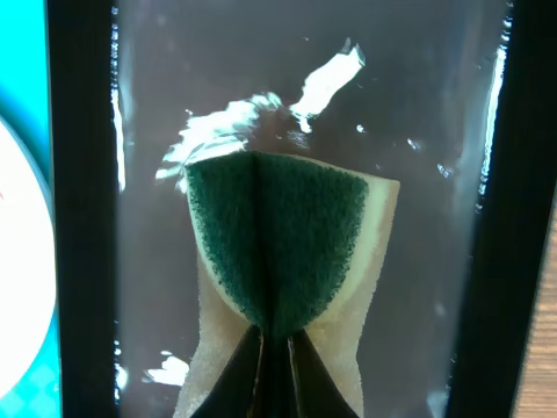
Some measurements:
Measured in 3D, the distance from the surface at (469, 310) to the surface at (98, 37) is 21.1cm.
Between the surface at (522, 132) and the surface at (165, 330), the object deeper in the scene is the surface at (165, 330).
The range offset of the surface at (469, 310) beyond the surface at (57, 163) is 4.4cm.
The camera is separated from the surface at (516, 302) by 15.5cm.
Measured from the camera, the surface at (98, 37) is 15.6cm away.
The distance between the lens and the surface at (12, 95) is 16.8cm.
